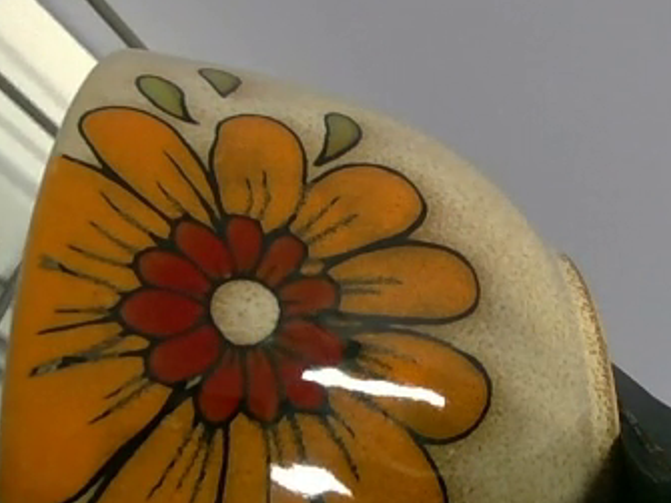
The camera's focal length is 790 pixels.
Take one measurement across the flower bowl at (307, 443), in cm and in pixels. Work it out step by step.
Actual size ≈ 6.5 cm
Edge pixels: (5, 391), (613, 391)
Apparent size = 613 - 5 = 608 px
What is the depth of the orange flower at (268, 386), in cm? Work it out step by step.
Actual size ≈ 4.5 cm
Edge pixels: (9, 371), (487, 399)
Apparent size = sqrt((487 - 9)^2 + (399 - 371)^2) = 479 px
Depth = focal length * actual size / apparent size = 790 * 4.5 / 479 = 7.4 cm
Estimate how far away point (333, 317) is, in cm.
8.0
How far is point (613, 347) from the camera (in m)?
0.537
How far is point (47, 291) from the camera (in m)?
0.071
